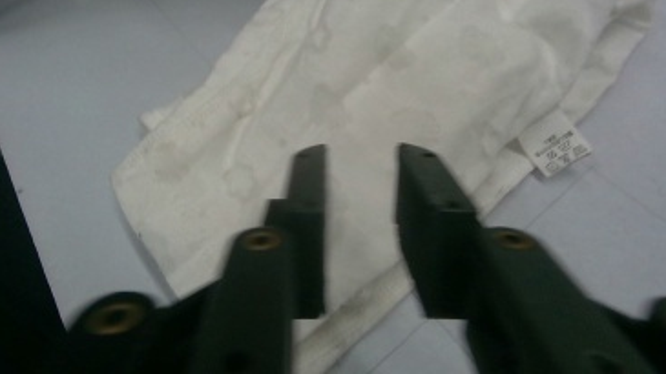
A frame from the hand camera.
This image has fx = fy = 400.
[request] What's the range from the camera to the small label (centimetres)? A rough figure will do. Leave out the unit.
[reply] 16
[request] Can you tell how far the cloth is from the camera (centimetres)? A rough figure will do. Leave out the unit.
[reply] 16
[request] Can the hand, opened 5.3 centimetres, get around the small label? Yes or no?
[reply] Yes
